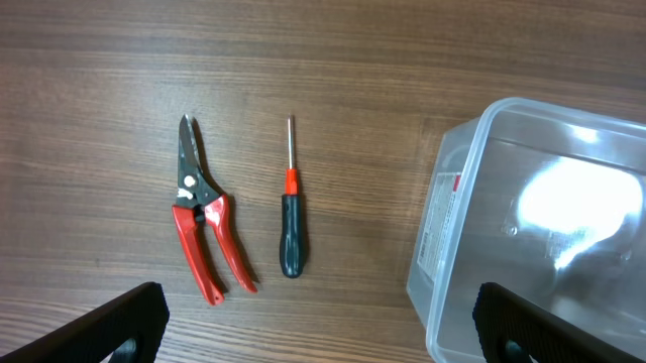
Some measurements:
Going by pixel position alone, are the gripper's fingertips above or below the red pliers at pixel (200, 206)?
Below
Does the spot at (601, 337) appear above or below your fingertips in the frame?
Below
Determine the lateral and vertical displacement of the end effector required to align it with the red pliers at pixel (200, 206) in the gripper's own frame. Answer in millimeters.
Left by 112 mm, then down by 78 mm
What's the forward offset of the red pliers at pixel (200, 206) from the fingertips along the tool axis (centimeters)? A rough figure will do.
Approx. 19 cm
